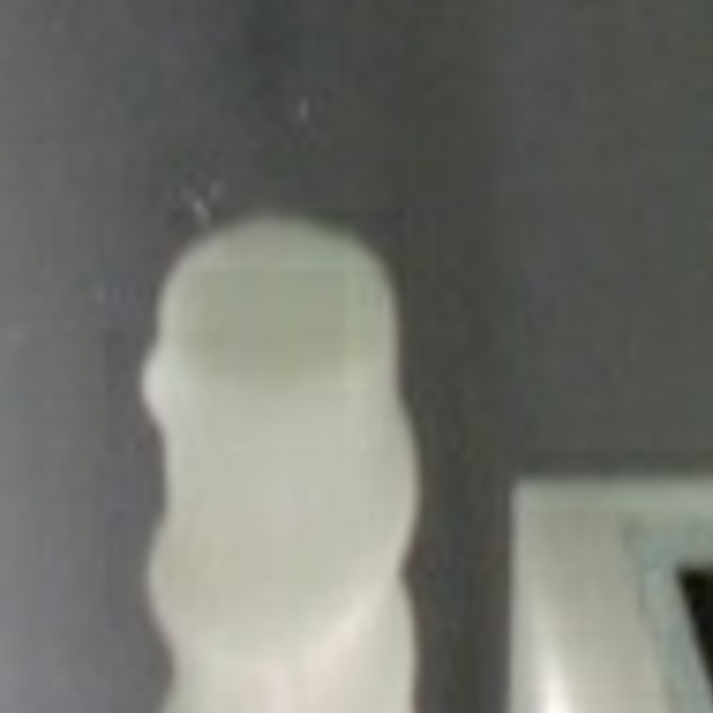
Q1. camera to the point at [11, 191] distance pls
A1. 5.9 inches.

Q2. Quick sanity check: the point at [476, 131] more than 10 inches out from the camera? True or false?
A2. False.

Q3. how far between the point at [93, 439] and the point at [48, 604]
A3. 0.6 inches.

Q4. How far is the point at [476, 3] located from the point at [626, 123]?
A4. 0.8 inches.

